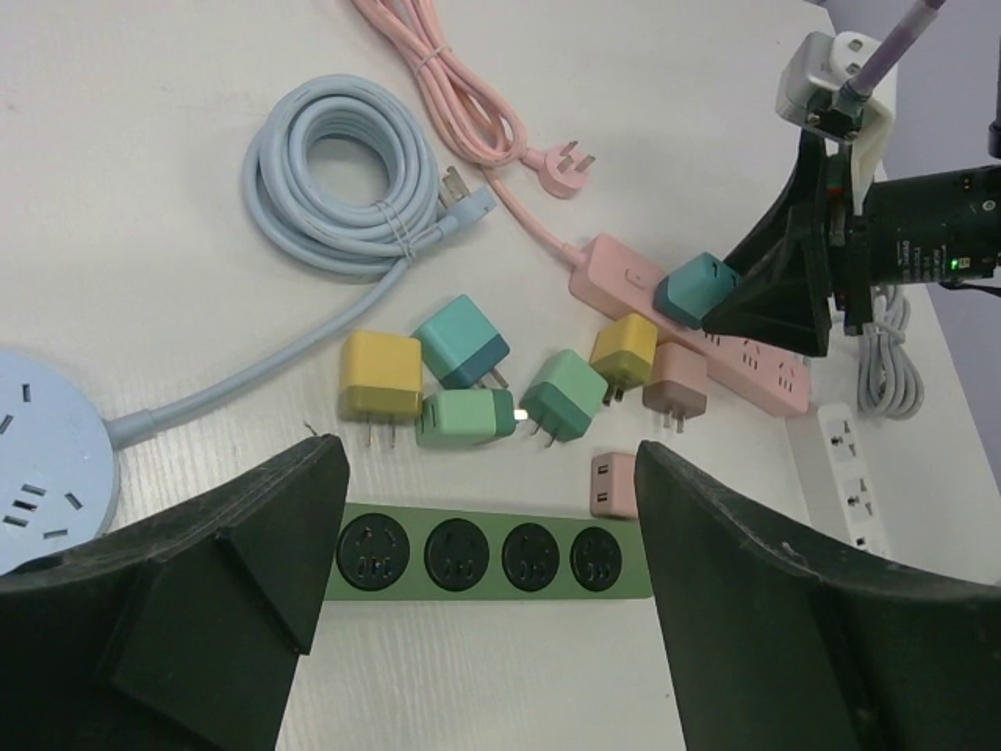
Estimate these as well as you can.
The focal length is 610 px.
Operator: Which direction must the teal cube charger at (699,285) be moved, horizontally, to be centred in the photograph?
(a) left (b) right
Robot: (a)
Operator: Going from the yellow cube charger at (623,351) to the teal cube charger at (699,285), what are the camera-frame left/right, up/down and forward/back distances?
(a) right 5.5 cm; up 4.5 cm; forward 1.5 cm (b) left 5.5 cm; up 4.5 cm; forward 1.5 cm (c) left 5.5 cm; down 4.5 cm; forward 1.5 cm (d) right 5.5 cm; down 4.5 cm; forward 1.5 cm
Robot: (a)
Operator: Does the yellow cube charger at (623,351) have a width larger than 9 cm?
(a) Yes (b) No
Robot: (b)
